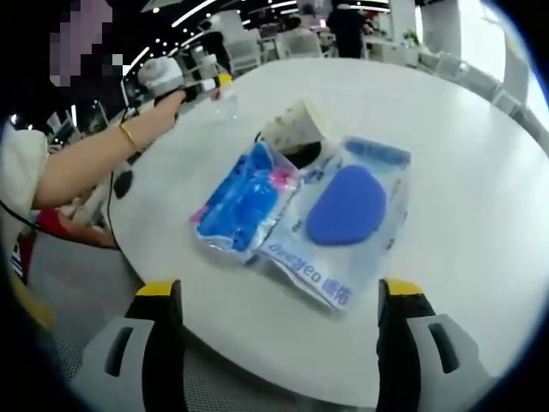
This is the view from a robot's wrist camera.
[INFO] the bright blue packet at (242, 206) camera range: 203 mm
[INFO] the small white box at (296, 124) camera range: 216 mm
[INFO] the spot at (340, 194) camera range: 197 mm
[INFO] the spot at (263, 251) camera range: 162 mm
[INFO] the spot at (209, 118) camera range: 466 mm
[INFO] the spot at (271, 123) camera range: 240 mm
